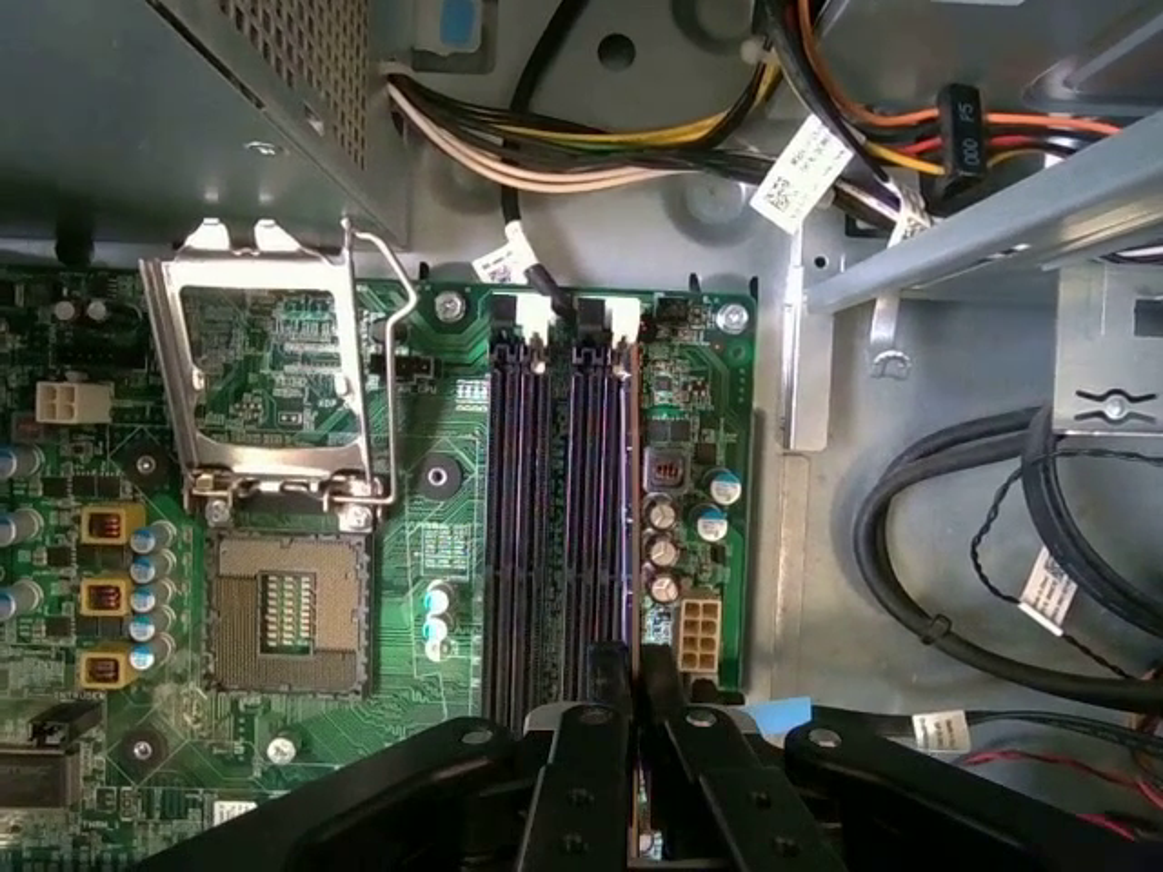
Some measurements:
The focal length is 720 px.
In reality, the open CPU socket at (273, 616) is 4.0 centimeters wide.
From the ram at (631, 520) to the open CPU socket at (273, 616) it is 9.6 centimeters.
